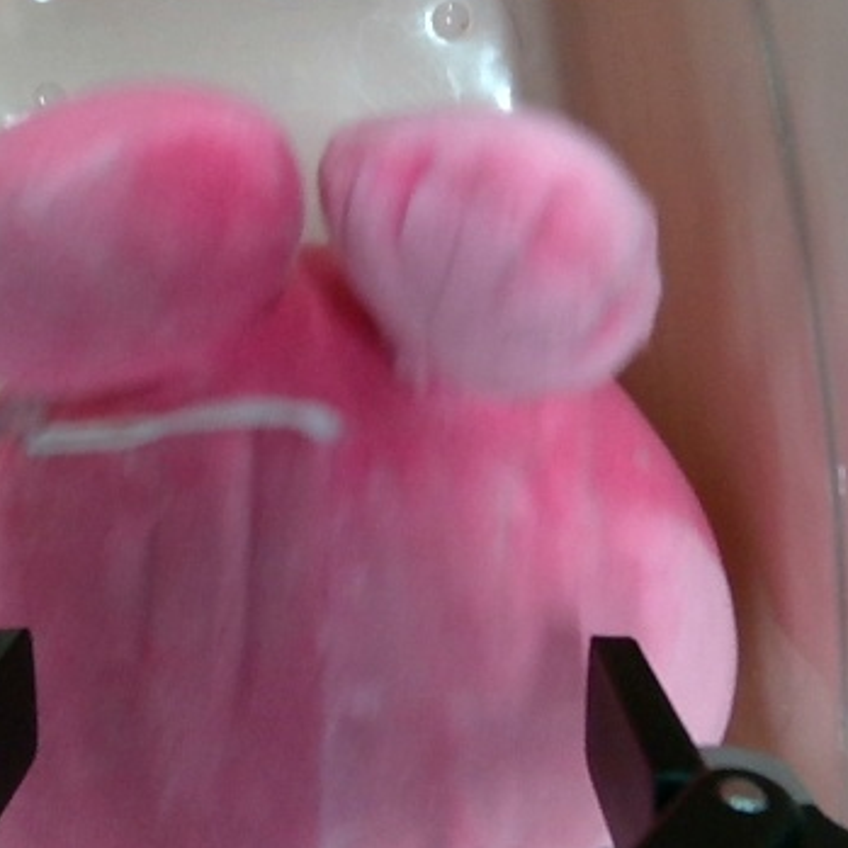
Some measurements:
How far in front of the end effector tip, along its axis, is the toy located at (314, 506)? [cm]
0.9 cm
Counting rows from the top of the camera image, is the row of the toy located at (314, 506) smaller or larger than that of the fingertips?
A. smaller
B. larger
A. smaller
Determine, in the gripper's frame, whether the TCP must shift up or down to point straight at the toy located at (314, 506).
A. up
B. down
A. up
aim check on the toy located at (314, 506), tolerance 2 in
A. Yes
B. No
A. Yes
